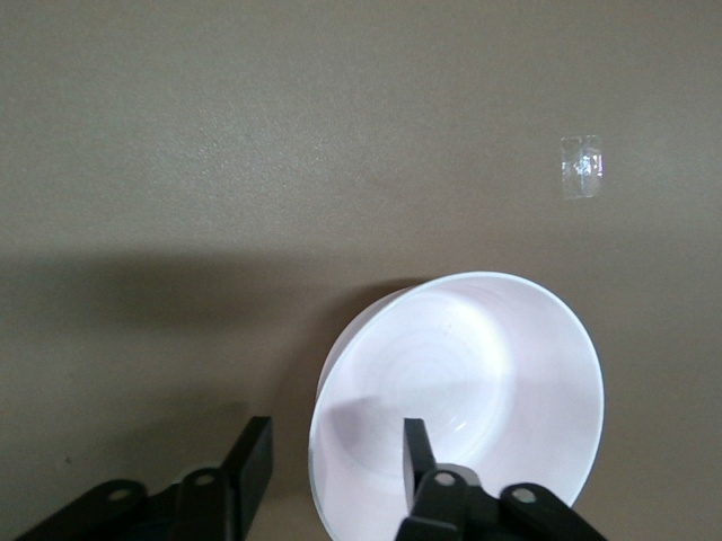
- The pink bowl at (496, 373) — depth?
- roughly 21.0 cm
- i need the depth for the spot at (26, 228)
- roughly 14.6 cm
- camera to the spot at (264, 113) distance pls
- roughly 16.3 cm
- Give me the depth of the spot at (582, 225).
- roughly 21.3 cm
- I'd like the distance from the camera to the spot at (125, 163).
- roughly 15.2 cm
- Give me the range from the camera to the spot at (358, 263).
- roughly 18.2 cm
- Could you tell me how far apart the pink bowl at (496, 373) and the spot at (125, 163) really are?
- roughly 18.1 cm
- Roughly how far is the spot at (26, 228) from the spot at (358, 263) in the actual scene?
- roughly 11.7 cm
